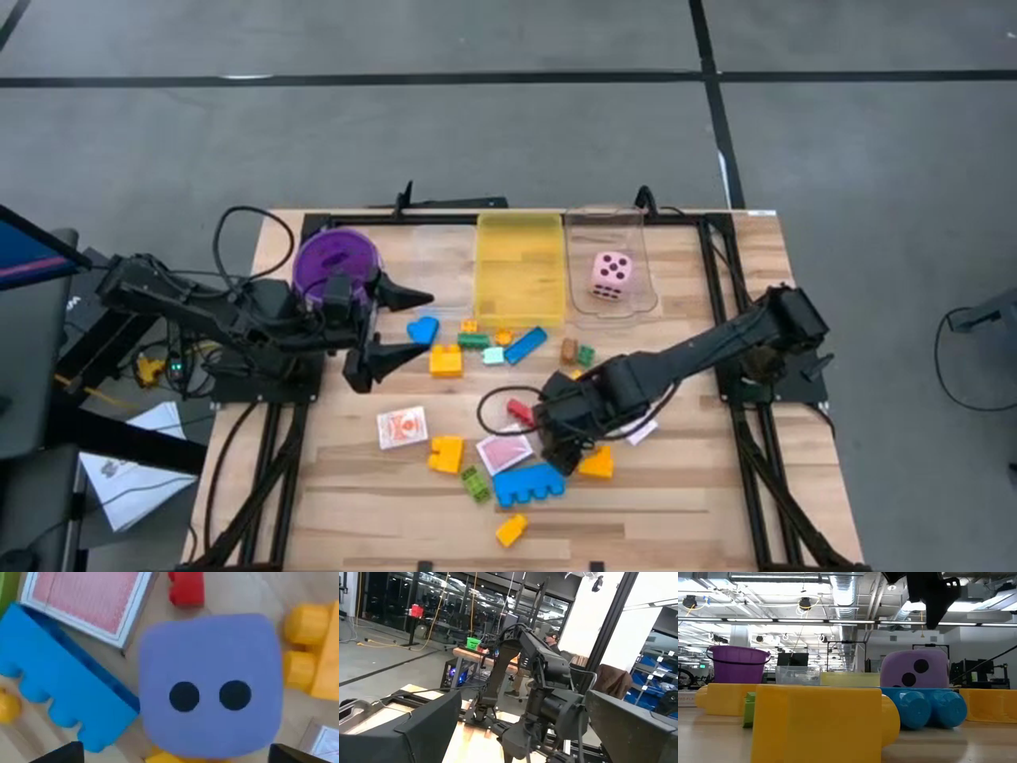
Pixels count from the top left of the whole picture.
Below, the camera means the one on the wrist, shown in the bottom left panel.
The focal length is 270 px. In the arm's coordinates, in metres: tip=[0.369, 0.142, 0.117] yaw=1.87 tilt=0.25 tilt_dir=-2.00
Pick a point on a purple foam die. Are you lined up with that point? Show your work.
Purple foam die: pixel (210, 698)
Spot straight below the gripper: (187, 723)
Gap right in the picture ≈ 0.012 m
Gap up in the picture ≈ 0.015 m
Picture right, in the arm's axes = (cos(yaw), sin(yaw)) = (cos(1.87), sin(1.87)) = (-0.295, 0.956)
Picture up, in the arm's axes = (-sin(yaw), cos(yaw)) = (-0.956, -0.295)
Move = gap right × picture right + gap up × picture up = 0.012 × (-0.295, 0.956) + 0.015 × (-0.956, -0.295) = (-0.018, 0.007) m
Goal = tip + move = (0.369, 0.142) + (-0.018, 0.007) = (0.351, 0.149) m
Length of the move = √((-0.018)² + 0.007²) = 0.019 m
Lined up (within 0.02 m)? 0.019 < 0.02, so yes
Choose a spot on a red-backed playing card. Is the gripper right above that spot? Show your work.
Red-backed playing card: pixel (88, 591)
Spot straight below the gripper: (187, 723)
Gap right in the picture ≈ -0.080 m
Gap up in the picture ≈ 0.085 m
Picture right, in the arm's axes = (cos(yaw), sin(yaw)) = (cos(1.87), sin(1.87)) = (-0.295, 0.956)
Picture up, in the arm's axes = (-sin(yaw), cos(yaw)) = (-0.956, -0.295)
Move = gap right × picture right + gap up × picture up = -0.080 × (-0.295, 0.956) + 0.085 × (-0.956, -0.295) = (-0.058, -0.102) m
Goal = tip + move = (0.369, 0.142) + (-0.058, -0.102) = (0.311, 0.040) m
Length of the move = √((-0.058)² + (-0.102)²) = 0.117 m
Lined up (within 0.02 m)? 0.117 ≥ 0.02, so no
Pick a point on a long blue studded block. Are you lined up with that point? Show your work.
Long blue studded block: pixel (64, 692)
Spot straight below the gripper: (187, 723)
Gap right in the picture ≈ -0.100 m
Gap up in the picture ≈ 0.009 m
Picture right, in the arm's axes = (cos(yaw), sin(yaw)) = (cos(1.87), sin(1.87)) = (-0.295, 0.956)
Picture up, in the arm's axes = (-sin(yaw), cos(yaw)) = (-0.956, -0.295)
Move = gap right × picture right + gap up × picture up = -0.100 × (-0.295, 0.956) + 0.009 × (-0.956, -0.295) = (0.021, -0.098) m
Goal = tip + move = (0.369, 0.142) + (0.021, -0.098) = (0.390, 0.044) m
Length of the move = √(0.021² + (-0.098)²) = 0.100 m
Lined up (within 0.02 m)? 0.100 ≥ 0.02, so no
